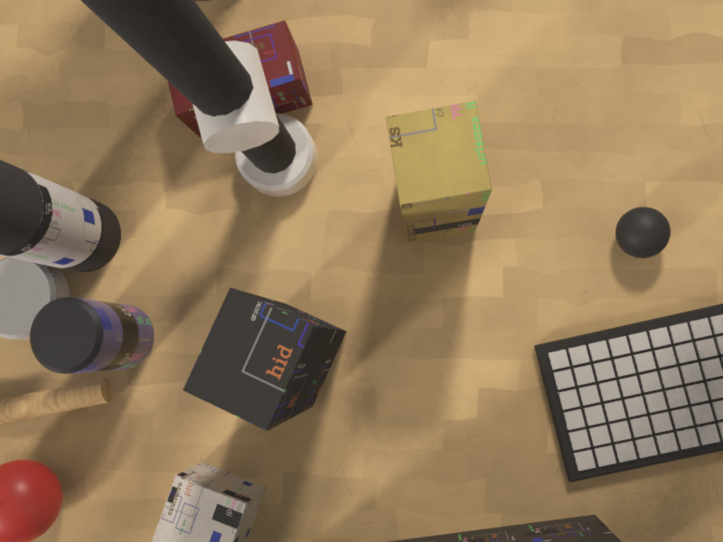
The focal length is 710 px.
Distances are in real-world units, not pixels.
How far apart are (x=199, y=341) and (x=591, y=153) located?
0.436 metres

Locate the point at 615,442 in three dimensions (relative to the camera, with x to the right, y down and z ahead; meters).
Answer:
(0.236, 0.159, 0.655)

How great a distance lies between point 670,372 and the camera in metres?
0.654

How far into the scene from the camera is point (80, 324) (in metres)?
0.604

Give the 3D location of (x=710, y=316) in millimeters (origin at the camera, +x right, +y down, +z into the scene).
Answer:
(326, 43, 659)

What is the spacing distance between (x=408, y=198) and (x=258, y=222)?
250 mm

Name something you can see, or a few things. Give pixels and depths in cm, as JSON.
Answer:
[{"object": "ball", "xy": [643, 232], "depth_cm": 64.0}, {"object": "can", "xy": [26, 294], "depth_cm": 70.3}, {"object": "box", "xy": [263, 359], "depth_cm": 50.7}]

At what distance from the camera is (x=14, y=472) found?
2.168 ft

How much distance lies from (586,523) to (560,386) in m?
0.124

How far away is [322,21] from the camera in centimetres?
74.0

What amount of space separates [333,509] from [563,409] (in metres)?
0.240

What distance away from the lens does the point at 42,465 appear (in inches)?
27.01

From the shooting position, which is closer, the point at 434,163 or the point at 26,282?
the point at 434,163

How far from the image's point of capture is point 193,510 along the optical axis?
0.626m

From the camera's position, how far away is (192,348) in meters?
0.717

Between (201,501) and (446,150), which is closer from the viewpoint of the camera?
(446,150)

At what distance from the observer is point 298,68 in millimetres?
674

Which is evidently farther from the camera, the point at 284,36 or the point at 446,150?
the point at 284,36
